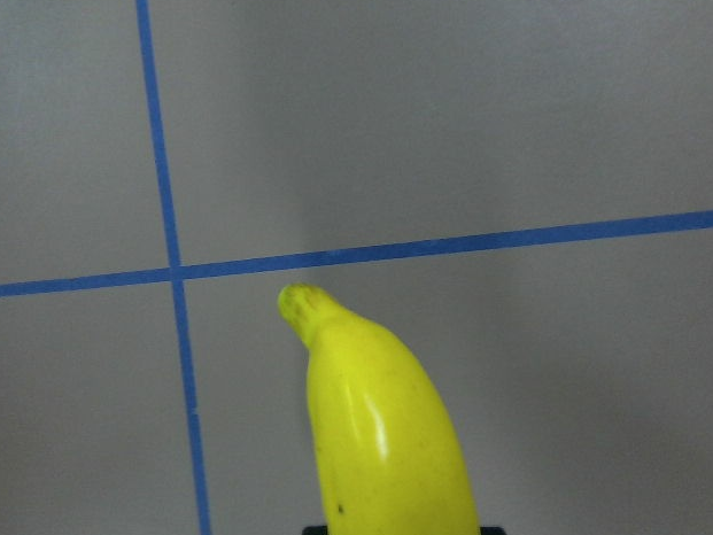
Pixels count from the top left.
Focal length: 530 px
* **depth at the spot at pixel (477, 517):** 5.4 inches
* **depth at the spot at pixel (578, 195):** 12.6 inches
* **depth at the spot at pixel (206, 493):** 15.8 inches
